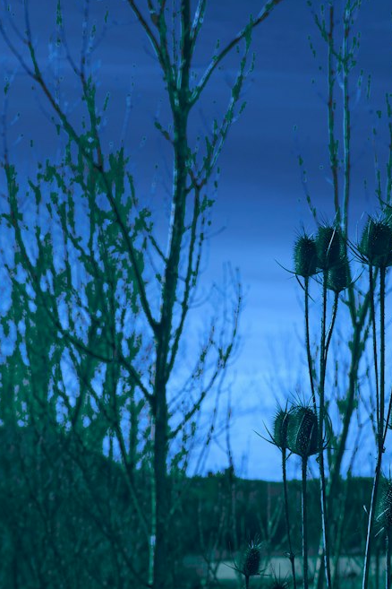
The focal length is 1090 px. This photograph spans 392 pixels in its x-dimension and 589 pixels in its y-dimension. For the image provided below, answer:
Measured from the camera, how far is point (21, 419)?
452 inches

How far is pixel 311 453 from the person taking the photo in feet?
8.73

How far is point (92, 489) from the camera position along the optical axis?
5332 millimetres

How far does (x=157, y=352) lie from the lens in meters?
5.05

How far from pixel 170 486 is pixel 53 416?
2920mm

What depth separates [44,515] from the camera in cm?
529

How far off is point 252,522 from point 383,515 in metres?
8.66

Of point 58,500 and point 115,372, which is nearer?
point 115,372

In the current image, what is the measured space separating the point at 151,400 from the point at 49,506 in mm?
4622

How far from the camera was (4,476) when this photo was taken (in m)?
11.1

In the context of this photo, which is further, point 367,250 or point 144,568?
point 144,568

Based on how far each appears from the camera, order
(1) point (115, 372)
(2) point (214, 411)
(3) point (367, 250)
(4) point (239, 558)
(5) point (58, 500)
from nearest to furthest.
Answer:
(3) point (367, 250)
(4) point (239, 558)
(1) point (115, 372)
(2) point (214, 411)
(5) point (58, 500)

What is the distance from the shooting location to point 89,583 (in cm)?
846

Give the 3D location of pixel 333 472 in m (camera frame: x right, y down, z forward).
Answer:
(0.96, 1.25, 7.58)

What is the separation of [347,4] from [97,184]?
2.25 meters

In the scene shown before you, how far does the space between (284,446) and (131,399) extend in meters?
6.59

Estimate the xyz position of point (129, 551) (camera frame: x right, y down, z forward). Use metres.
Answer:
(-0.52, 2.01, 8.52)

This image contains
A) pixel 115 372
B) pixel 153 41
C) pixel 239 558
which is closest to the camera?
pixel 239 558

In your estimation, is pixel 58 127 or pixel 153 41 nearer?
pixel 153 41

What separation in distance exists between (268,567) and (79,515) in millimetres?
6427

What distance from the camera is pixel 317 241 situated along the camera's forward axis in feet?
9.01

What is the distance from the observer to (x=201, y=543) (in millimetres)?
6525

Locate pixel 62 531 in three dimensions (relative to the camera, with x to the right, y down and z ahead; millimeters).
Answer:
(-1148, 2033, 9398)
